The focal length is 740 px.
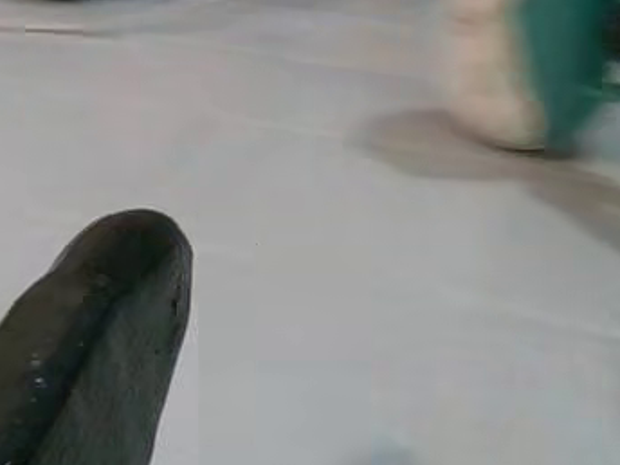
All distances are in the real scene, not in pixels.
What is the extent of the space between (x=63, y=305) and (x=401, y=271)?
157mm

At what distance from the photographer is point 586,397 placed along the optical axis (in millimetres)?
173

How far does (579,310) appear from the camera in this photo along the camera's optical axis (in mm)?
205

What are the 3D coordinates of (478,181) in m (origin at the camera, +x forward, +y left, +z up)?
(0.280, -0.065, 0.020)

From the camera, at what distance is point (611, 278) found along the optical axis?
0.721 ft

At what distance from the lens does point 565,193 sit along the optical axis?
0.890 ft

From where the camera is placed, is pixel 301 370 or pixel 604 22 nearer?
pixel 301 370

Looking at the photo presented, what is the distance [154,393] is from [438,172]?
0.698 ft

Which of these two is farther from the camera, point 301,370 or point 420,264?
point 420,264

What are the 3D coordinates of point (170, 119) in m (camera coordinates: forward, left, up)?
(0.330, 0.061, 0.050)

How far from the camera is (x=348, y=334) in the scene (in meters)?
0.195

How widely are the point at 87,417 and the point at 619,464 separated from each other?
0.417 feet

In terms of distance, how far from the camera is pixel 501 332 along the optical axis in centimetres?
19.7

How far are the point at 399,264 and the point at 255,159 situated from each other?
9.3 cm

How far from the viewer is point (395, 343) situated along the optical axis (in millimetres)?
192

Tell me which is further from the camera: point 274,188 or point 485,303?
point 274,188

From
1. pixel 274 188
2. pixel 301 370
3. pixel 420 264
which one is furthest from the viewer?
pixel 274 188

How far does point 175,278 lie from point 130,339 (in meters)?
0.019

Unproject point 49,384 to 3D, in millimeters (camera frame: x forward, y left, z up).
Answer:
(65, 22, -13)

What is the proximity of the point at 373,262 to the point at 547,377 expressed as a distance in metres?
0.067

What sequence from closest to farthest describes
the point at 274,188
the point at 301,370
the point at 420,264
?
the point at 301,370 < the point at 420,264 < the point at 274,188

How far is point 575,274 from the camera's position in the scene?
0.727 feet

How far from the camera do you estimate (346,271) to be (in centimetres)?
22.2
